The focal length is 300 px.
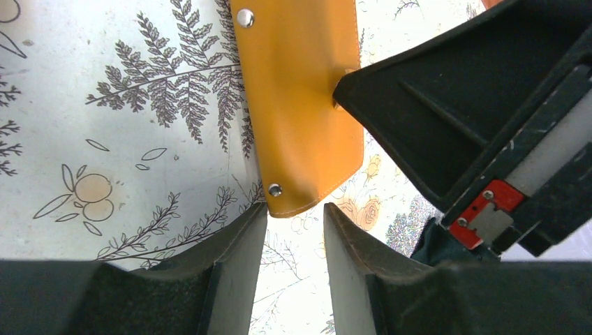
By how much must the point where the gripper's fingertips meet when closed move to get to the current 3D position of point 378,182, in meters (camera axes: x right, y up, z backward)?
(0.067, 0.009, -0.091)

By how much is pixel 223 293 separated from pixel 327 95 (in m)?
0.106

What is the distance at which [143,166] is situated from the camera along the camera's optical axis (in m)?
0.106

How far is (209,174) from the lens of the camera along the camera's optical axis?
0.127 meters

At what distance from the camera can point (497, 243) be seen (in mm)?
74

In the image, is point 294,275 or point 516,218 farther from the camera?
point 294,275

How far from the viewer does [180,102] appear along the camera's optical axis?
112 millimetres

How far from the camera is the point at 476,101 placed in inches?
3.90

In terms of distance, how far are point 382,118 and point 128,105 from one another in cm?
9.7

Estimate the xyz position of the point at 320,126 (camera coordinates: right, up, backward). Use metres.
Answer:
(0.011, 0.022, -0.149)

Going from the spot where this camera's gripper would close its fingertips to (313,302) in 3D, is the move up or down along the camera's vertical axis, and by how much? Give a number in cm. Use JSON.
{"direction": "down", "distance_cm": 7.1}

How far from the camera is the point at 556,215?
66 millimetres

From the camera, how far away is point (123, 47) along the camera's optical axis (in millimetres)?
95

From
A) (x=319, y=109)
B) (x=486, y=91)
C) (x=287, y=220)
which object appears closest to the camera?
(x=486, y=91)

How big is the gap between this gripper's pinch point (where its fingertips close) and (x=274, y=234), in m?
0.023

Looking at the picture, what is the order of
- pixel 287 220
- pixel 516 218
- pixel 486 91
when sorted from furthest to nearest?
pixel 287 220 → pixel 486 91 → pixel 516 218

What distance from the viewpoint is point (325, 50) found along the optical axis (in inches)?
5.50

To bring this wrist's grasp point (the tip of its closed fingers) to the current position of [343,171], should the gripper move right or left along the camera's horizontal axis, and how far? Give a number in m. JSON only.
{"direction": "right", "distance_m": 0.029}

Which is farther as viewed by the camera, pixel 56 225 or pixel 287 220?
pixel 287 220

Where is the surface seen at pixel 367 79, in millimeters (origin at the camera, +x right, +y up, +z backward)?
(31, 40, -134)

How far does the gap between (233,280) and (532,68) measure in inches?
4.19

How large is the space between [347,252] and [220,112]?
77 mm

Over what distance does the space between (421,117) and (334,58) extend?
2.16 inches

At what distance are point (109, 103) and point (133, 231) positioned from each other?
45 millimetres

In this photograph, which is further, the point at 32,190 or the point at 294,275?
the point at 294,275

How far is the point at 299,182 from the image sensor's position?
0.146 m

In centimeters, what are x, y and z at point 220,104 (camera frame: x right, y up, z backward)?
(-3.2, 2.8, -12.5)
